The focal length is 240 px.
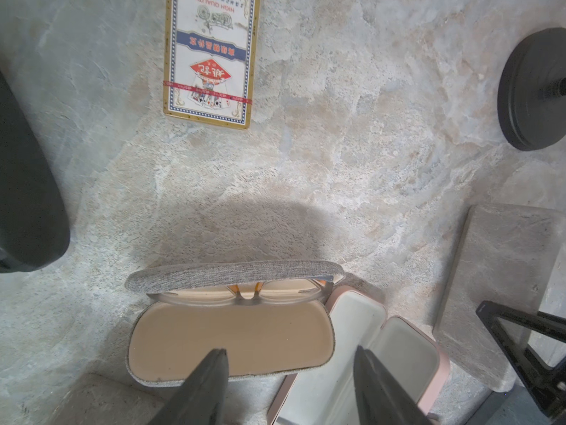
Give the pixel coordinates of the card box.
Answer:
[207, 62]

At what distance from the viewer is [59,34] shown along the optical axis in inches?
6.48

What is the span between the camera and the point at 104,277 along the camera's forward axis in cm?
18.8

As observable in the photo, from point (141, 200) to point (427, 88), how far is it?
0.273 m

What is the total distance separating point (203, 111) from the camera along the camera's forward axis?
0.172 m

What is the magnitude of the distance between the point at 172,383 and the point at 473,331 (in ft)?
0.957

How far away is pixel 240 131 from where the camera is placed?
196 millimetres

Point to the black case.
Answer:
[3, 166]

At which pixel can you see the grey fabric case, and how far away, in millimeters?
(227, 338), 187 millimeters

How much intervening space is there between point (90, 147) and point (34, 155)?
0.029 m

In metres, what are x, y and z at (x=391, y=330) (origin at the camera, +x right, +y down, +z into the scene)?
(0.109, 0.111, 0.229)

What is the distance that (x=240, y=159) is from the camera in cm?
20.0

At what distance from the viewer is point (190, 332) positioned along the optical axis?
0.609 ft

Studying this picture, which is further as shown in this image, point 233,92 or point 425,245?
point 425,245

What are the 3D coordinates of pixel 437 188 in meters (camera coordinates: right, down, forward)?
(0.165, -0.023, 0.249)

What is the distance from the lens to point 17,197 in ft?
0.465

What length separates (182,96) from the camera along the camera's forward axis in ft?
0.552

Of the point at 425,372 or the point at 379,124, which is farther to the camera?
the point at 379,124

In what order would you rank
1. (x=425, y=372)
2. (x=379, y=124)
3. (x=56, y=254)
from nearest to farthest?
(x=56, y=254)
(x=425, y=372)
(x=379, y=124)

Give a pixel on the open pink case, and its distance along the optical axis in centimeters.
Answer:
(358,331), 24.5 centimeters

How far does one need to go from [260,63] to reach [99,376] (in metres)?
0.265
